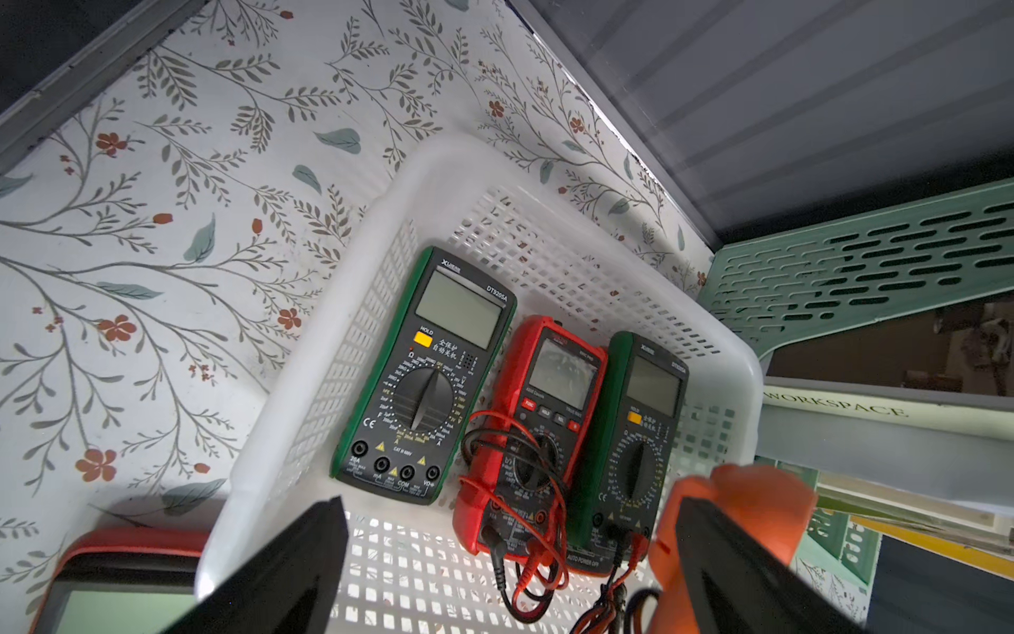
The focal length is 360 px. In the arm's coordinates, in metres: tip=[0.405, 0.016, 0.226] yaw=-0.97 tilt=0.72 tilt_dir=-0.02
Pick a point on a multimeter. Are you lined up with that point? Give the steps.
Multimeter: pixel (396, 452)
Spot straight below the gripper: (395, 416)
Error right in the picture ≈ 0.002 m
Error up in the picture ≈ -0.024 m
Picture right, in the arm's axes = (cos(yaw), sin(yaw)) = (cos(-0.97), sin(-0.97)) = (0.565, -0.825)
Picture up, in the arm's axes = (-sin(yaw), cos(yaw)) = (0.825, 0.565)
Move = error right × picture right + error up × picture up = 0.002 × (0.565, -0.825) + (-0.024) × (0.825, 0.565) = (-0.019, -0.015) m
Goal = tip + move = (0.405, 0.016) + (-0.019, -0.015) = (0.386, 0.001) m
Length of the move = √((-0.019)² + (-0.015)²) = 0.024 m
Lined up (within 0.02 m)? 0.024 ≥ 0.02, so no
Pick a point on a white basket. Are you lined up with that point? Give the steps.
White basket: pixel (462, 201)
Spot straight below the gripper: (395, 416)
Error right in the picture ≈ 0.034 m
Error up in the picture ≈ 0.137 m
Picture right, in the arm's axes = (cos(yaw), sin(yaw)) = (cos(-0.97), sin(-0.97)) = (0.565, -0.825)
Picture up, in the arm's axes = (-sin(yaw), cos(yaw)) = (0.825, 0.565)
Move = error right × picture right + error up × picture up = 0.034 × (0.565, -0.825) + 0.137 × (0.825, 0.565) = (0.132, 0.049) m
Goal = tip + move = (0.405, 0.016) + (0.132, 0.049) = (0.537, 0.065) m
Length of the move = √(0.132² + 0.049²) = 0.141 m
Lined up (within 0.02 m)? 0.141 ≥ 0.02, so no
